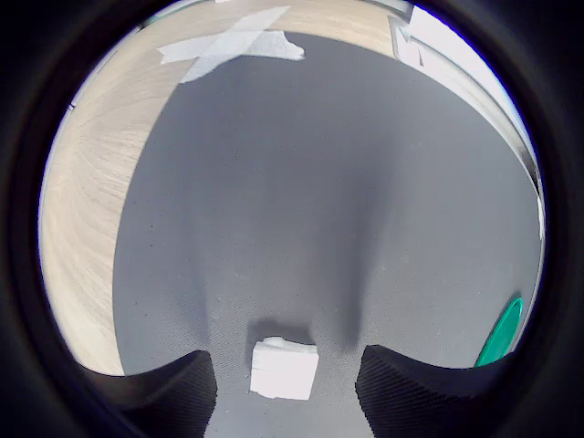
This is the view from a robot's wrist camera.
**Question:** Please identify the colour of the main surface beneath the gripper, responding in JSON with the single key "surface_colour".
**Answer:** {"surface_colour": "grey"}

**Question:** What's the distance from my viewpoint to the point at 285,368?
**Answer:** roughly 0.081 meters

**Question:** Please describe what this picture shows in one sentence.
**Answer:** A wide-angle view from a gripper shows a small white block-like object between two dark fingers above a grey surface, with a green object at the right edge and white tape on a pale wood-like area at the upper left.

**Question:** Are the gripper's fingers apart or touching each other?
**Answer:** The gripper's fingers are apart.

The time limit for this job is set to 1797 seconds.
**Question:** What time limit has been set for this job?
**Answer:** The time limit for this job is 1797 seconds.

